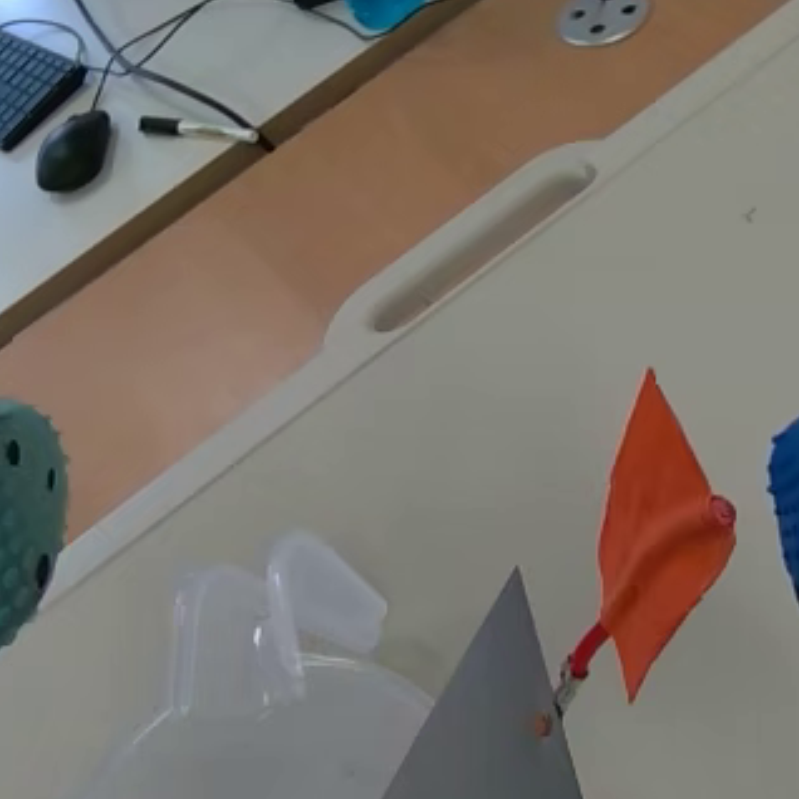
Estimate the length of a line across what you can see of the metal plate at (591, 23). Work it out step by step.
True size ≈ 7.3 cm
Edges: (558, 28), (648, 5)
Apparent size = √((648 - 558)² + (28 - 5)²) = 93 px
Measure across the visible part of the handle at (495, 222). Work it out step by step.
True size ≈ 12.3 cm
Edges: (330, 346), (586, 155)
Apparent size = √((586 - 330)² + (346 - 155)²) = 319 px
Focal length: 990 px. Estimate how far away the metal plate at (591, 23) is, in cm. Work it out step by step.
Depth = focal length × true size / apparent size = 990 × 7.3 / 93 = 77.7 cm
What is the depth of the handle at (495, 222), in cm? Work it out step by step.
Depth = focal length × true size / apparent size = 990 × 12.3 / 319 = 38.2 cm
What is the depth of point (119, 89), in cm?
91.6
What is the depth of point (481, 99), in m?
0.772
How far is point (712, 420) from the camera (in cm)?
29.7
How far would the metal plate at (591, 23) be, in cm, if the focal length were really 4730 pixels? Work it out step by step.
Depth = focal length × true size / apparent size = 4730 × 7.3 / 93 = 371.3 cm
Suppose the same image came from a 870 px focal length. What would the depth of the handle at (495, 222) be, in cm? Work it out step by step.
Depth = focal length × true size / apparent size = 870 × 12.3 / 319 = 33.5 cm
